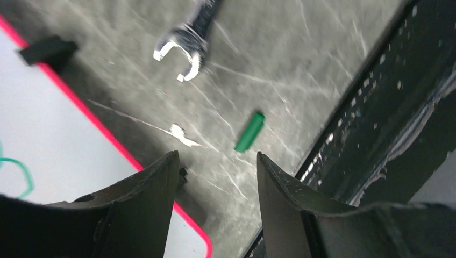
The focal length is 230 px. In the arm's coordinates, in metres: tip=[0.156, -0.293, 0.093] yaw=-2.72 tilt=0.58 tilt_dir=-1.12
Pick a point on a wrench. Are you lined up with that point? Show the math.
Wrench: at (185, 37)
Going straight down, the gripper lands at: (223, 123)
Gap right in the image ≈ -0.030 m
Gap up in the image ≈ 0.077 m
Image right, in the arm's axes = (cos(yaw), sin(yaw)) = (cos(-2.72), sin(-2.72)) = (-0.912, -0.409)
Image up, in the arm's axes = (-sin(yaw), cos(yaw)) = (0.409, -0.912)
Move = gap right × image right + gap up × image up = -0.030 × (-0.912, -0.409) + 0.077 × (0.409, -0.912) = (0.059, -0.058) m
New position = tip + move = (0.156, -0.293) + (0.059, -0.058) = (0.215, -0.351) m
Length of the move = √(0.059² + (-0.058)²) = 0.083 m
Lined up (within 0.02 m)? 0.083 ≥ 0.02, so no
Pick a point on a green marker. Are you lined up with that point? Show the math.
Green marker: at (254, 127)
Going straight down, the gripper lands at: (223, 123)
Gap right in the image ≈ 0.031 m
Gap up in the image ≈ -0.003 m
Image right, in the arm's axes = (cos(yaw), sin(yaw)) = (cos(-2.72), sin(-2.72)) = (-0.912, -0.409)
Image up, in the arm's axes = (-sin(yaw), cos(yaw)) = (0.409, -0.912)
Move = gap right × image right + gap up × image up = 0.031 × (-0.912, -0.409) + (-0.003) × (0.409, -0.912) = (-0.029, -0.010) m
New position = tip + move = (0.156, -0.293) + (-0.029, -0.010) = (0.127, -0.303) m
Length of the move = √((-0.029)² + (-0.010)²) = 0.031 m
Lined up (within 0.02 m)? 0.031 ≥ 0.02, so no
